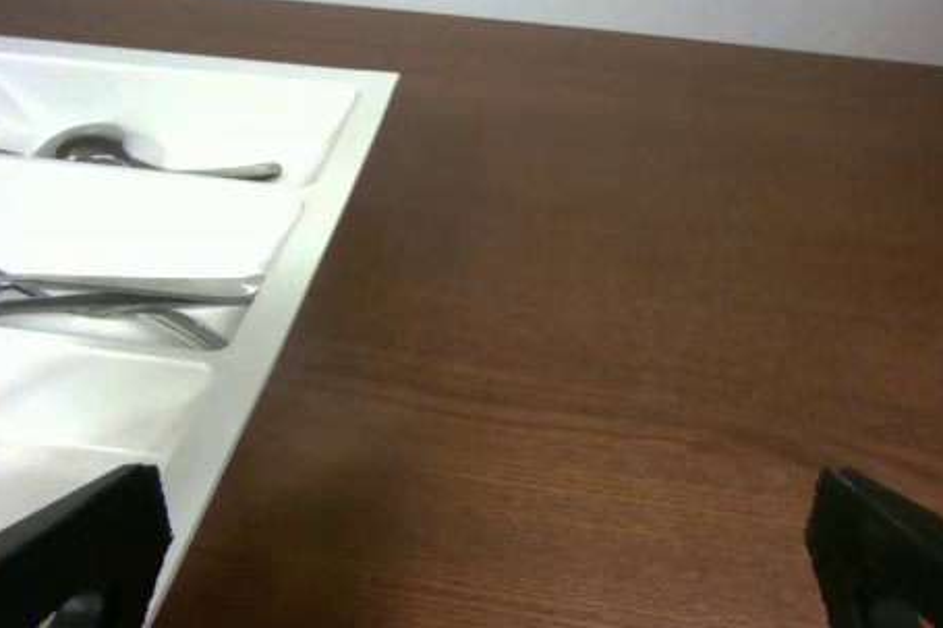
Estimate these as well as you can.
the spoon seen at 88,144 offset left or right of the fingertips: 0.23 m left
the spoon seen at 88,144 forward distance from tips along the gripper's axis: 0.31 m
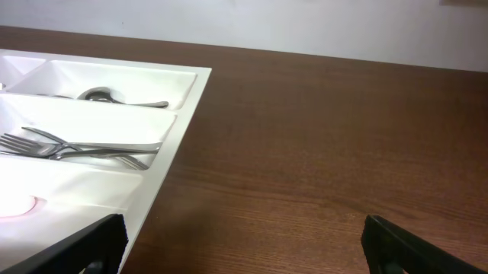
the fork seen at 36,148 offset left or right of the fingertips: 0.26 m left
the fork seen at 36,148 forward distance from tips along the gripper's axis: 0.20 m
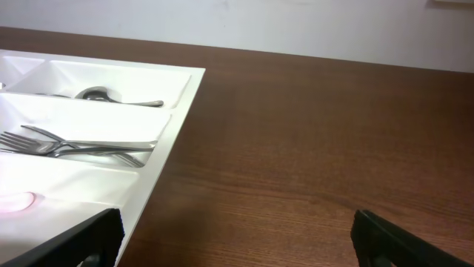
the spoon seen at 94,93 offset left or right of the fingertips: 0.23 m left
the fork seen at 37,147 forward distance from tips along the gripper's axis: 0.20 m
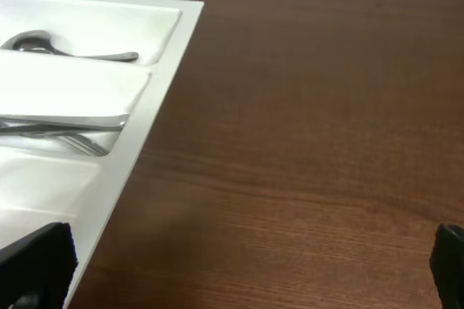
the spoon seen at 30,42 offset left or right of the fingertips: 0.23 m left
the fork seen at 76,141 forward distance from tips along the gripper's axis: 0.19 m
